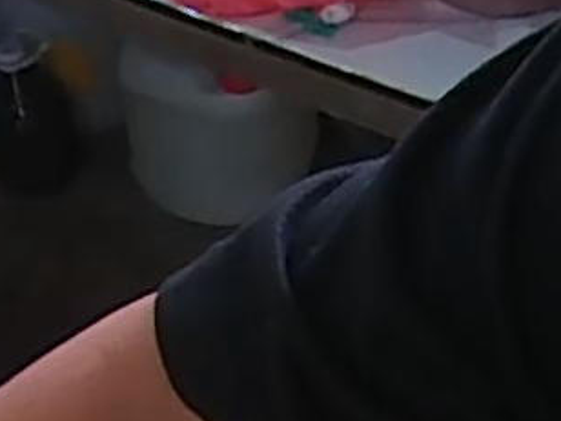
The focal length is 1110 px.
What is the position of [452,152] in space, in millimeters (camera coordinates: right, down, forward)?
(40, -13, 254)

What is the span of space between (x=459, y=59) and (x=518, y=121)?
811 millimetres

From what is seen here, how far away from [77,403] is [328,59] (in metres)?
0.778

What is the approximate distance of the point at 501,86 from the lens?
25.9 cm

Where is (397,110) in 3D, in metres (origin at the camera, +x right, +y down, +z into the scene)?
(0.110, -0.094, 1.037)

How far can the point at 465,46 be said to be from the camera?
104.7cm

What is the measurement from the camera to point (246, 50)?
3.521 feet

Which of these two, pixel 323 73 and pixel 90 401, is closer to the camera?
pixel 90 401

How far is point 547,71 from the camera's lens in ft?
0.813

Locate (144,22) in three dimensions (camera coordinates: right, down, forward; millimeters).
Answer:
(-135, -186, 1089)

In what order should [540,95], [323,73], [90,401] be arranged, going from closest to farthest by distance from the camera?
[540,95]
[90,401]
[323,73]

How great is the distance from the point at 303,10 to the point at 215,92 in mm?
424

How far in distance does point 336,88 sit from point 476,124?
2.537 ft

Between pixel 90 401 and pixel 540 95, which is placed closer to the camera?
pixel 540 95

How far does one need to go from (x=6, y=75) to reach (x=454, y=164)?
1.421 meters

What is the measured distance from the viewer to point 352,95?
40.34 inches

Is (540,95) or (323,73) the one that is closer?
(540,95)

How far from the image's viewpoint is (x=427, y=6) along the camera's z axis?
3.583 feet

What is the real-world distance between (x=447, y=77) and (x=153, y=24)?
294 millimetres

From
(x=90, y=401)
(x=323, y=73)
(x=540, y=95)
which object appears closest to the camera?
(x=540, y=95)

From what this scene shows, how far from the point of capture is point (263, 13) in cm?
103.7

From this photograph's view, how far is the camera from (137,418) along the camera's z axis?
0.277 meters

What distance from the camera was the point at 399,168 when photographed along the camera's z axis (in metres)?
0.259
